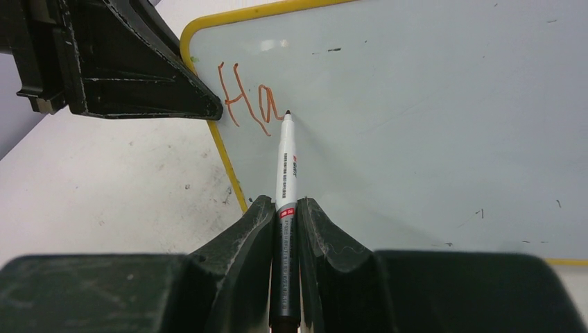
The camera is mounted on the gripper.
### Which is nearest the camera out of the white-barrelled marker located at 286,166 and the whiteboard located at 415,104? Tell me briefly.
Closer: the white-barrelled marker

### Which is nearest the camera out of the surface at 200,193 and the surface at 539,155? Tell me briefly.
Closer: the surface at 539,155

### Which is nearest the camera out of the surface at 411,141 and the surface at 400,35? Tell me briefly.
Closer: the surface at 400,35

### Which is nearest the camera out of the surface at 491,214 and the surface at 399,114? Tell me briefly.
Closer: the surface at 399,114

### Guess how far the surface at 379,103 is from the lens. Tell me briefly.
Approximately 18.6cm.

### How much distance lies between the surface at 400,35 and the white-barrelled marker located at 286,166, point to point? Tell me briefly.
Best guess: 9.4cm.

